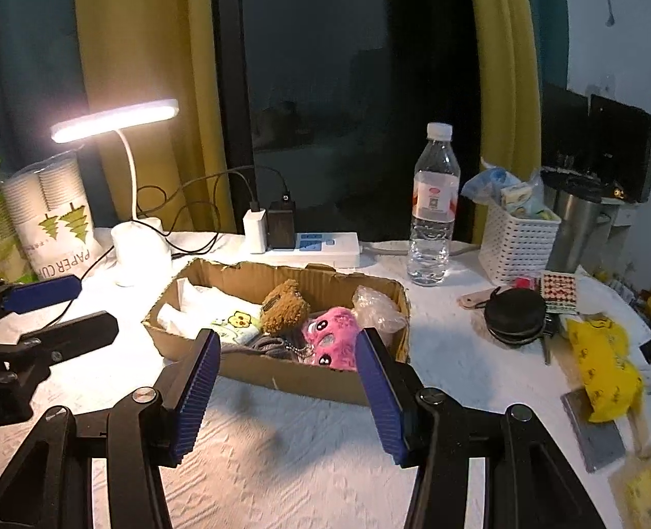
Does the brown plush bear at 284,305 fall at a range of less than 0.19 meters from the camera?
no
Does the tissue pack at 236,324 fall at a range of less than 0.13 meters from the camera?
no
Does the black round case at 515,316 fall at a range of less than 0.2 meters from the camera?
no
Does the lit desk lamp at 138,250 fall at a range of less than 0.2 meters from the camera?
no
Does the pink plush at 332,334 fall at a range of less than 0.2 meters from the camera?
no
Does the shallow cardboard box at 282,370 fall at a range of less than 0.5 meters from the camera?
yes
